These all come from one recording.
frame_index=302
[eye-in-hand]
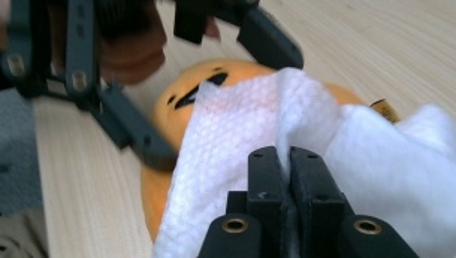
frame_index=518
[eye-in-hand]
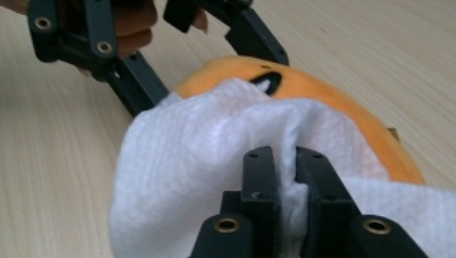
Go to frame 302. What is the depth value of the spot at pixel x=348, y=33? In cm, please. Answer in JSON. {"value_cm": 33.2}
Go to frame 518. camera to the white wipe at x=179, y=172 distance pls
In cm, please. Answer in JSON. {"value_cm": 9.6}
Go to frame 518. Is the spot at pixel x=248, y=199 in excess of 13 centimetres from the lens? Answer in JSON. {"value": false}
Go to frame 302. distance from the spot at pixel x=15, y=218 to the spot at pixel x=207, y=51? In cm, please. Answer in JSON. {"value_cm": 27.8}
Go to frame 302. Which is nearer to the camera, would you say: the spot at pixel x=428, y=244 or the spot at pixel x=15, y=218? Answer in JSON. {"value": "spot at pixel x=428, y=244"}
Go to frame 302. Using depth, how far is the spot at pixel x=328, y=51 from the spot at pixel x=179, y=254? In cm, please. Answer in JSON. {"value_cm": 27.1}
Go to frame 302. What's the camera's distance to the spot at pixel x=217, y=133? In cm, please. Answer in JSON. {"value_cm": 12.1}
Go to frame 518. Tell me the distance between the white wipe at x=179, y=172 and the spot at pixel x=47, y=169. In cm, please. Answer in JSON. {"value_cm": 18.0}
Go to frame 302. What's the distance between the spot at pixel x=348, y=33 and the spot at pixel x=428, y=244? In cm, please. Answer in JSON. {"value_cm": 27.9}
